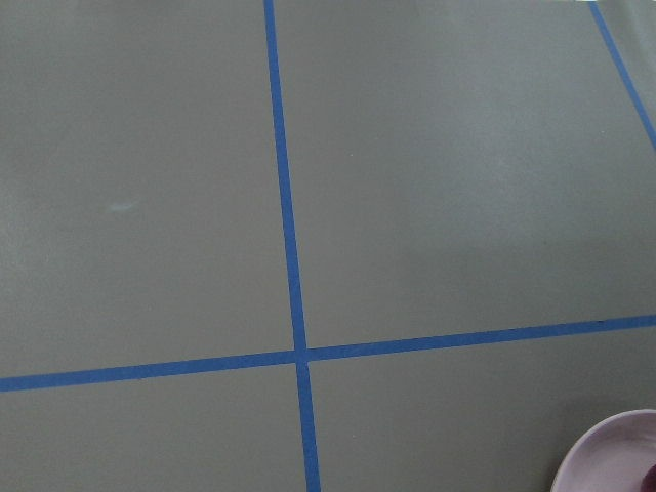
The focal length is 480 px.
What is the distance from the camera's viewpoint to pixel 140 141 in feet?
1.437

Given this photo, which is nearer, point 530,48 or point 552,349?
point 552,349

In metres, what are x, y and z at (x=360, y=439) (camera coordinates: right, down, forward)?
(0.025, 0.146, 0.362)

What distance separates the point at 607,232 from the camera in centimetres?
45.7

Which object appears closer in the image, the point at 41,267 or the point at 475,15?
the point at 41,267

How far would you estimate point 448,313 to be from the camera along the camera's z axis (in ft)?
1.339

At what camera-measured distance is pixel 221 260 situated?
15.89 inches

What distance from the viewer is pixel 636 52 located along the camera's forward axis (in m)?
0.556

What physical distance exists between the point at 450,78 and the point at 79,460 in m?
0.485

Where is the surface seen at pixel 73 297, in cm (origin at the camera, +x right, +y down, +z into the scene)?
(-20.3, 4.0, 37.8)

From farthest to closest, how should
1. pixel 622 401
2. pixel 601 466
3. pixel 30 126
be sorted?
pixel 30 126, pixel 622 401, pixel 601 466

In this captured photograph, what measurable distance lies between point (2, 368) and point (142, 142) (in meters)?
0.217

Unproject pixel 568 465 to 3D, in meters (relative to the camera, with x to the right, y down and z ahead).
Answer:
(0.175, 0.158, 0.345)

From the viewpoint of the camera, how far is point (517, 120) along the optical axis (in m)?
0.497

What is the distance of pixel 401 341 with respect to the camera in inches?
15.53

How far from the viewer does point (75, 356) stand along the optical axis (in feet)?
1.187

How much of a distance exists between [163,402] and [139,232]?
0.143 metres

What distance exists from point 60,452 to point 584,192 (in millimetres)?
506

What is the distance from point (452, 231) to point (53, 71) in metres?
0.410

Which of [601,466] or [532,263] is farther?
[532,263]

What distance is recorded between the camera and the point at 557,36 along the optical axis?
1.807 ft

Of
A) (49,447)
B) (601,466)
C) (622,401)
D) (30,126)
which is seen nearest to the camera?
(49,447)

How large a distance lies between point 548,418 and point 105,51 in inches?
20.81
